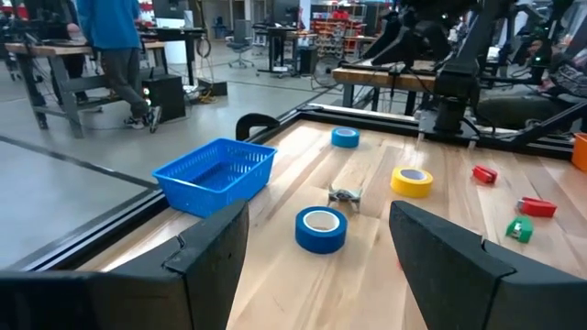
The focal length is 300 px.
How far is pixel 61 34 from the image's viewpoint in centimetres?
265.7

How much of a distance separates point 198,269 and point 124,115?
3.91m

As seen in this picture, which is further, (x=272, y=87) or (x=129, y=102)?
(x=272, y=87)

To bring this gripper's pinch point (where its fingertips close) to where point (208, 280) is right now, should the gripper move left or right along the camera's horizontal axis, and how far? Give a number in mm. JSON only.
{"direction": "left", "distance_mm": 30}

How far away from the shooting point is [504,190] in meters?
0.49

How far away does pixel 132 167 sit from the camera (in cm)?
224.6

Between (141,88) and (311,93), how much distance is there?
78.08 inches

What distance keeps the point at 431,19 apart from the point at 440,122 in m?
0.26

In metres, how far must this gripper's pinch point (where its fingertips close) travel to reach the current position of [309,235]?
0.24

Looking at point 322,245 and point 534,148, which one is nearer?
point 322,245

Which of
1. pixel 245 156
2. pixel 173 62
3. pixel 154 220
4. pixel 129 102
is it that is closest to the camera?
pixel 154 220

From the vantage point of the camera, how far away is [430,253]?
0.08m

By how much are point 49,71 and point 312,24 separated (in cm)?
320.3

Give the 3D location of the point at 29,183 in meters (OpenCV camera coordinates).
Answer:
(-1.861, 0.101, 2.061)

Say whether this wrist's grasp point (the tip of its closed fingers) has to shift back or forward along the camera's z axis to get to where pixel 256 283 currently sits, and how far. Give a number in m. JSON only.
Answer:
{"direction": "forward", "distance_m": 0.192}

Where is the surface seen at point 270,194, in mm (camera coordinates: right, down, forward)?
(-39, 40, 462)

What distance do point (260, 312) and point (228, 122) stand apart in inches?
121.46

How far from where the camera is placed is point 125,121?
3.24m

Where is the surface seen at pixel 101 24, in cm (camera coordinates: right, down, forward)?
(-155.6, -116.6, 236.0)

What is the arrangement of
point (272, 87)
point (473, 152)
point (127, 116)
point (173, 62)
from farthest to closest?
point (272, 87)
point (173, 62)
point (127, 116)
point (473, 152)

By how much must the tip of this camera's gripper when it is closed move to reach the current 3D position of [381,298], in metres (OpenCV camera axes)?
(0.074, 0.107, 0.180)

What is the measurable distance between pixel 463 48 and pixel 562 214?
0.37 metres

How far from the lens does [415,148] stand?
65.4 cm

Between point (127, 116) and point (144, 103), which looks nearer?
point (144, 103)

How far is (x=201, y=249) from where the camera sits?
0.07m

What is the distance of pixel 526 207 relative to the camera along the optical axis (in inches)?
16.75

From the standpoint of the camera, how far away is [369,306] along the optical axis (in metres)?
0.28
